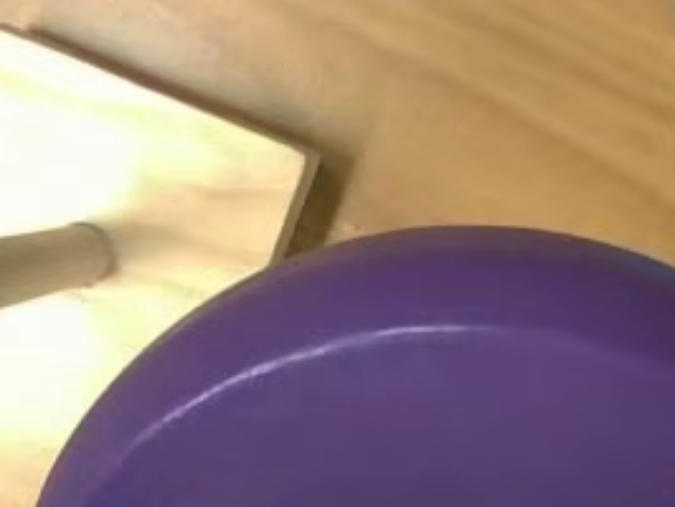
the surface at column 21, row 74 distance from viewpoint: 23.9cm.
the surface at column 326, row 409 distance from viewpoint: 7.0cm.
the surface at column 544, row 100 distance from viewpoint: 23.6cm.
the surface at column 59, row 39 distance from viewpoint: 25.6cm.
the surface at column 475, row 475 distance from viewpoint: 6.9cm.
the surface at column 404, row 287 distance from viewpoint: 7.1cm.
